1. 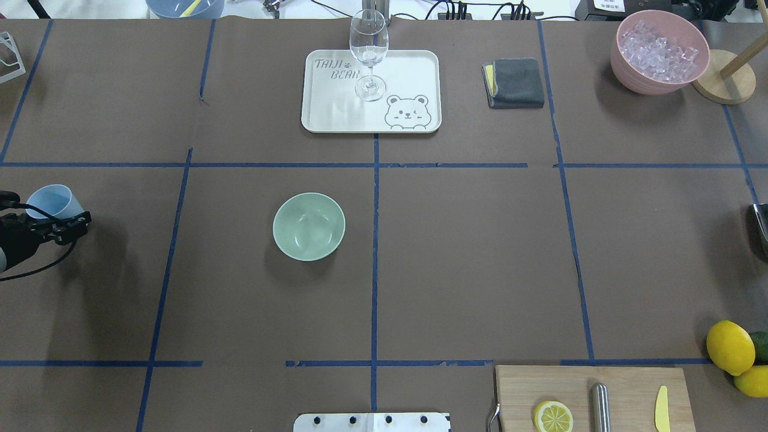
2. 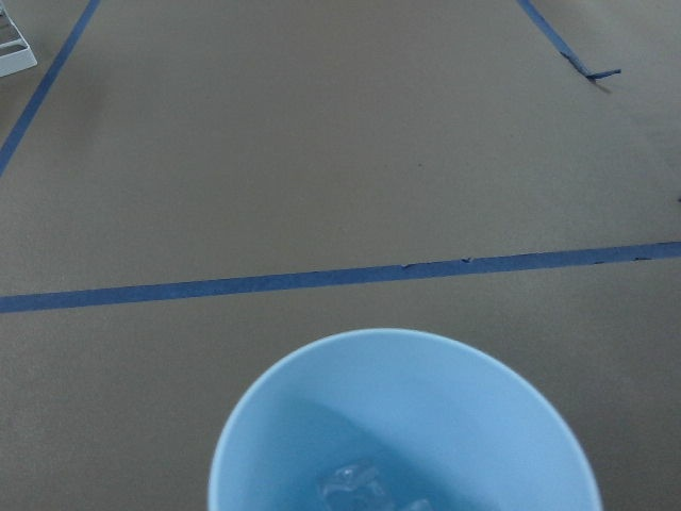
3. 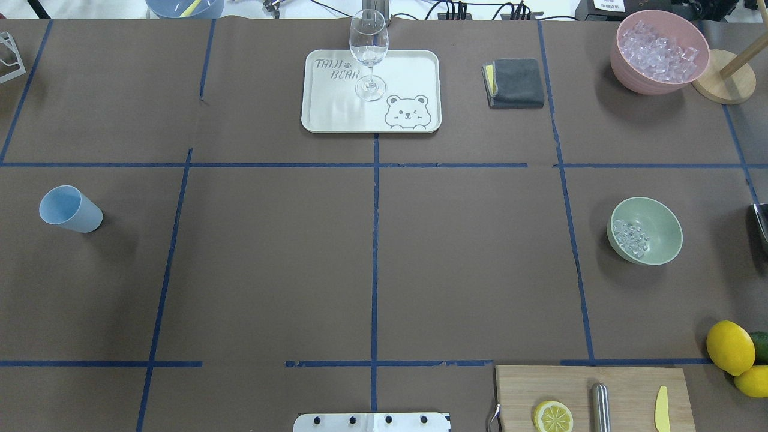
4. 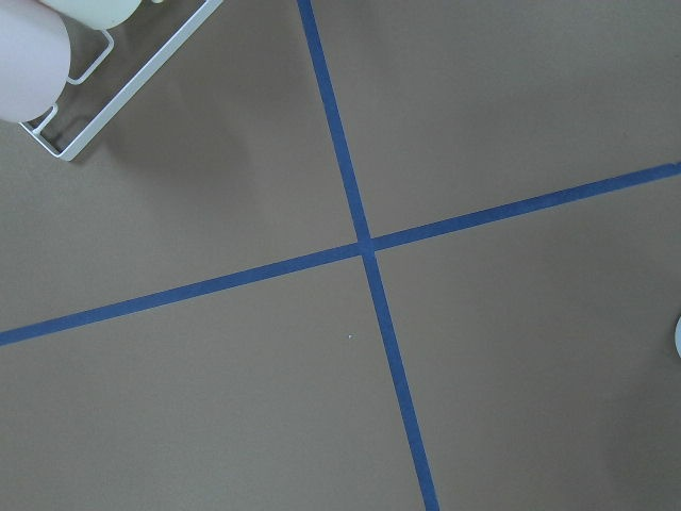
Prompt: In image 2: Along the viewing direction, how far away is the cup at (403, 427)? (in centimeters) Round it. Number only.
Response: 17

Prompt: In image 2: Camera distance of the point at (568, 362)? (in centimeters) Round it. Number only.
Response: 21

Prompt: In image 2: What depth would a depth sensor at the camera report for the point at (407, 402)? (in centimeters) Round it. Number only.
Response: 16

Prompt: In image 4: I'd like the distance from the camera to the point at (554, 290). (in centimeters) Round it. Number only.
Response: 37

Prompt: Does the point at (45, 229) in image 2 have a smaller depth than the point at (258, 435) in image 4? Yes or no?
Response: yes

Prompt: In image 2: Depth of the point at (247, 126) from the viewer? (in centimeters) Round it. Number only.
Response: 33

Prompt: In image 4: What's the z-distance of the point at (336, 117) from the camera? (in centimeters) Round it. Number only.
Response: 37

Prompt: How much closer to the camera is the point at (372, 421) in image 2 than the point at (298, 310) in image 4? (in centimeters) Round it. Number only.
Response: 21

